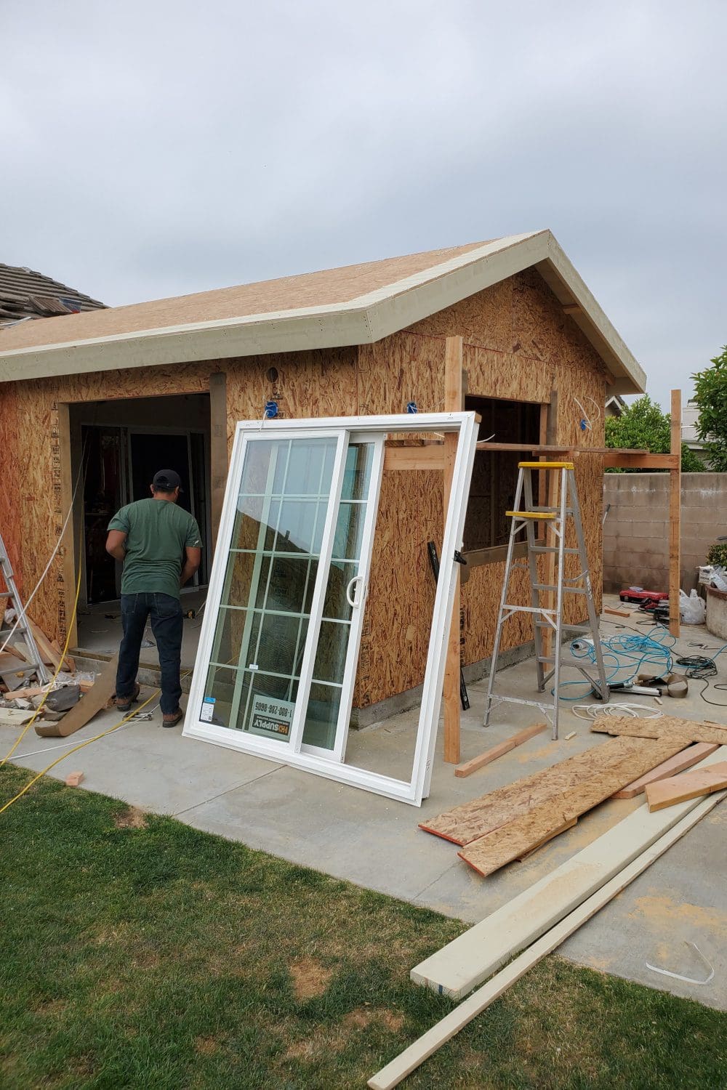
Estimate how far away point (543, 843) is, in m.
4.270
